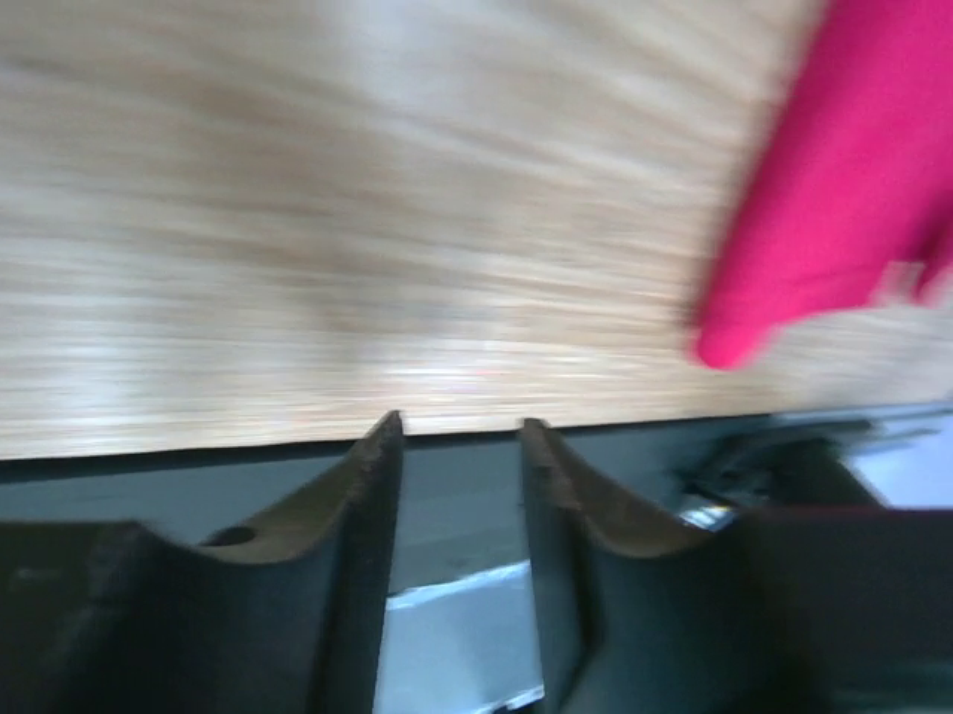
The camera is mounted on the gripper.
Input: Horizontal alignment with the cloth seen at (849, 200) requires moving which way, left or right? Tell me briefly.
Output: Right.
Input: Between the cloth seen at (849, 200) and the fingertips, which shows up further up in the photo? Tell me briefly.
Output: The cloth seen at (849, 200) is further up in the photo.
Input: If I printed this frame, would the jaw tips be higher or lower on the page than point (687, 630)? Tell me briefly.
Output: In the frame, the jaw tips appear higher than point (687, 630).
